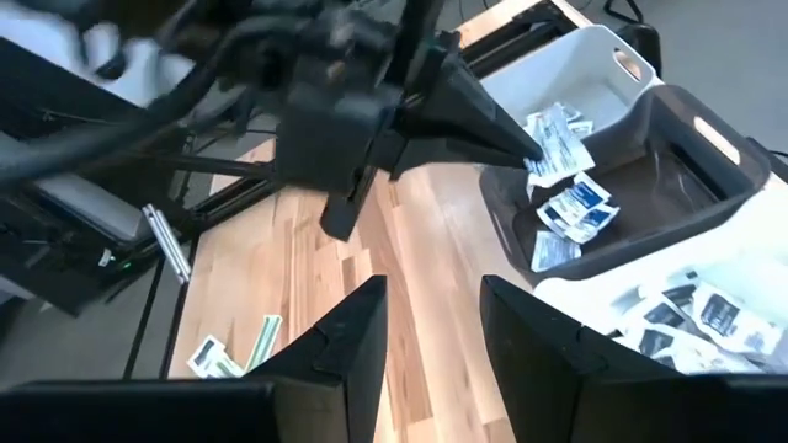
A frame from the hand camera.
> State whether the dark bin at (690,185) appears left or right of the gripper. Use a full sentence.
In the photo, the dark bin at (690,185) is found to the right of the gripper.
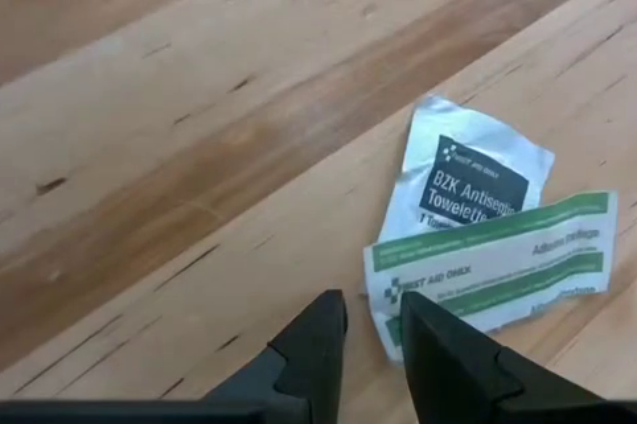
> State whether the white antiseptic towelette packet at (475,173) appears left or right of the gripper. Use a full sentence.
In the photo, the white antiseptic towelette packet at (475,173) is found to the right of the gripper.
